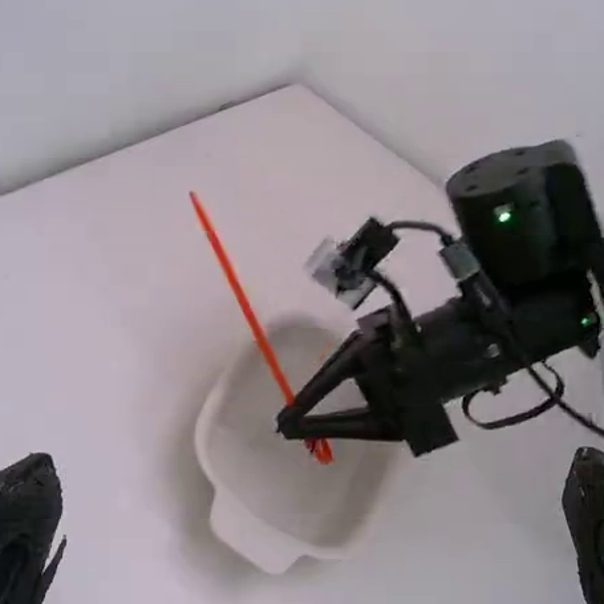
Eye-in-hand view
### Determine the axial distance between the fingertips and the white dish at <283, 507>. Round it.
Roughly 20 cm.

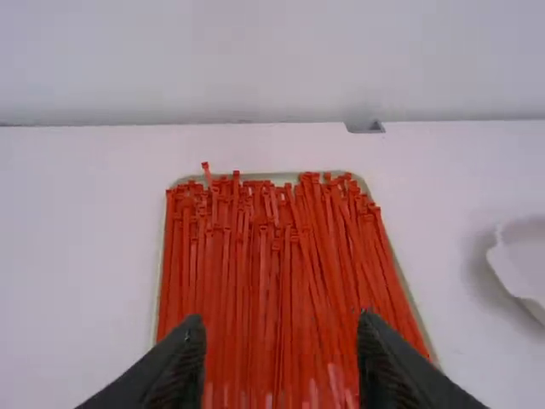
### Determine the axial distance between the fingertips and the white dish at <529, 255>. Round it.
Roughly 27 cm.

